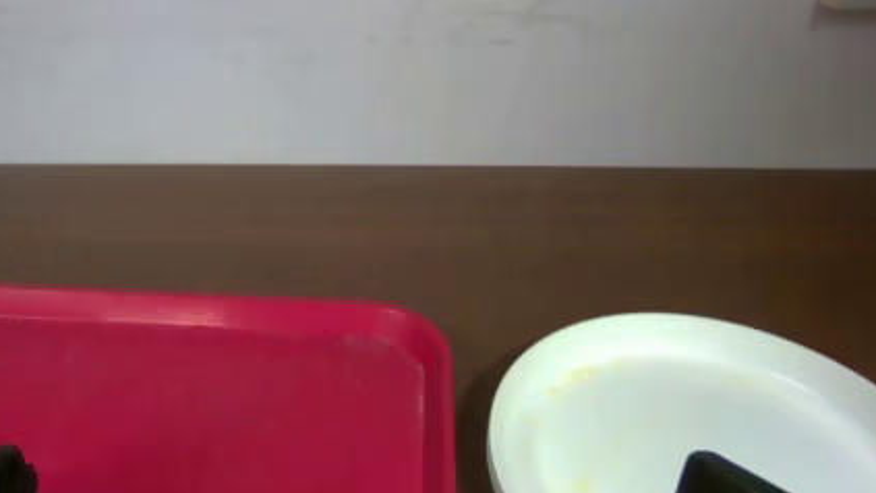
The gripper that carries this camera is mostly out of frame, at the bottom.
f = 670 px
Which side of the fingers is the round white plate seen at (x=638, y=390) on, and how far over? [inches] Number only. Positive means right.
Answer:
+5.7
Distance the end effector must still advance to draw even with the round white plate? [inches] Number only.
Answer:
8.1
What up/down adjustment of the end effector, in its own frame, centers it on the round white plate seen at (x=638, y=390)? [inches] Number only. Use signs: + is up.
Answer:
-5.5
